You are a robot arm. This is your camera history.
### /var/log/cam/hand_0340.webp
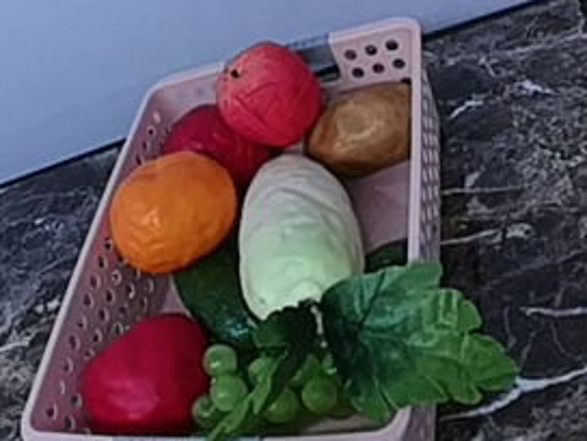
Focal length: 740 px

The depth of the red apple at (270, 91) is 45.3 cm.
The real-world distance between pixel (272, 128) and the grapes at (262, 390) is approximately 20.9 cm.
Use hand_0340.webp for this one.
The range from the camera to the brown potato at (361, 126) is 45.8 cm.
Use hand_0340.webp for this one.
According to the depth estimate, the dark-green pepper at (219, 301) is 40.7 cm from the camera.
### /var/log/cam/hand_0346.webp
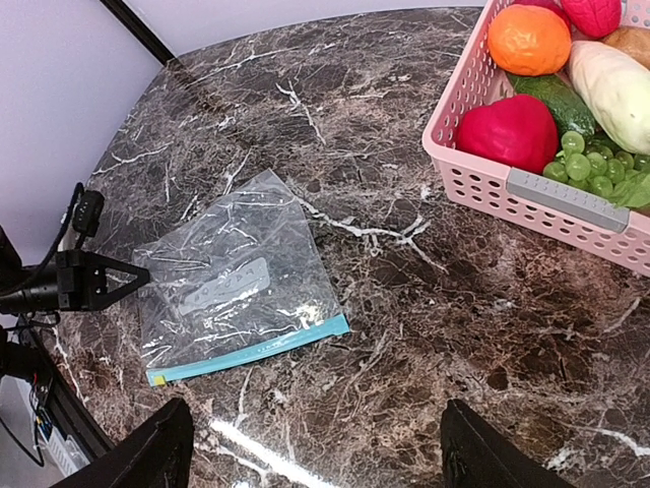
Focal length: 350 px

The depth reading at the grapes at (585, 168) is 18.2 cm.
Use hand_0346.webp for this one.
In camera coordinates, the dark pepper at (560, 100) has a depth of 21.0 cm.
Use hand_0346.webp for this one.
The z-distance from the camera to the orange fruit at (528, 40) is 21.0 cm.
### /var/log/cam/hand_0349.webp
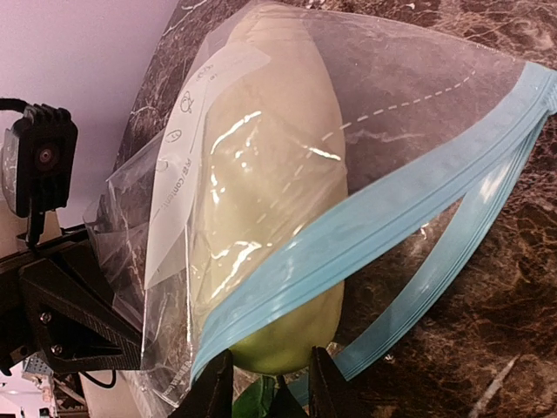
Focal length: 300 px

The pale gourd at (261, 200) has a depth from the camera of 10.1 cm.
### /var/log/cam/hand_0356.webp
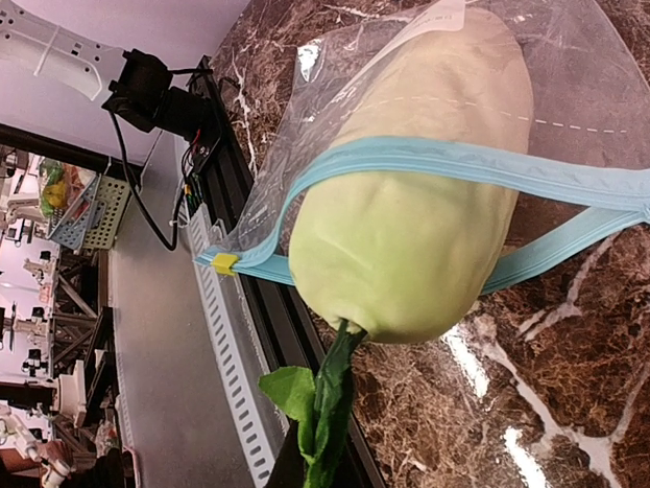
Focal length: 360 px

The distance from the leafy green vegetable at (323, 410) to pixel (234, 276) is 25.9 cm.
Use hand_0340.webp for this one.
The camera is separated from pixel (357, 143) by 45.9 cm.
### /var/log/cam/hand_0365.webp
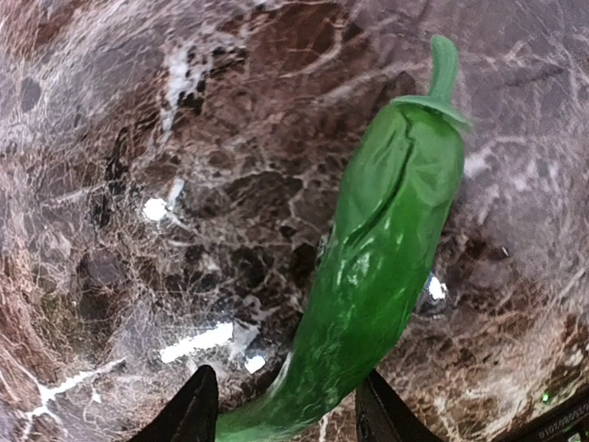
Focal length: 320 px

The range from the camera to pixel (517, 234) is 8.3 cm.
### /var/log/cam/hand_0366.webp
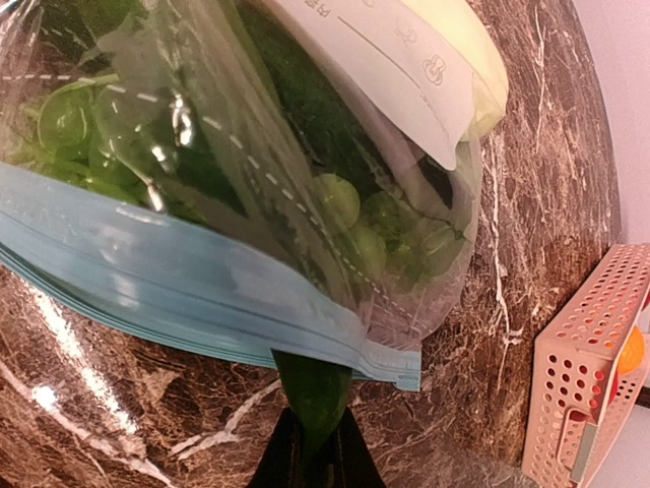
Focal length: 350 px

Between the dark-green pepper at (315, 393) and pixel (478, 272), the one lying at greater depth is pixel (478, 272).
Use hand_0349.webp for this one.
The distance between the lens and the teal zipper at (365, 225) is 9.5 cm.
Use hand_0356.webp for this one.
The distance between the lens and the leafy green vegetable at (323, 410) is 7.6 cm.
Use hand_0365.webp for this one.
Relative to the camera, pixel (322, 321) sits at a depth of 7.4 cm.
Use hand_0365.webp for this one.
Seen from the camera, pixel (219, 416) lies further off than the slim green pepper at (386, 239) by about 5.2 cm.
